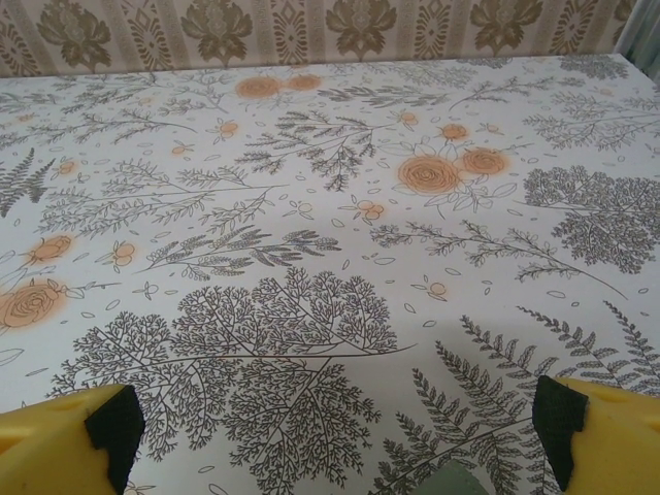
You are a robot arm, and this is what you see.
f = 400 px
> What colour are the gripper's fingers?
They are yellow with black pads on the inner sides.
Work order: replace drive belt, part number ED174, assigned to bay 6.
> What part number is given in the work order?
Part number ED174.
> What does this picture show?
A robot gripper's two fingers are held over a flat surface covered in a plant and flower pattern, with patterned wallpaper behind it.
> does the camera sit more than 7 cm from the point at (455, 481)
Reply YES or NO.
YES.
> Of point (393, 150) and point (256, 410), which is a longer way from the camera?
Point (393, 150).
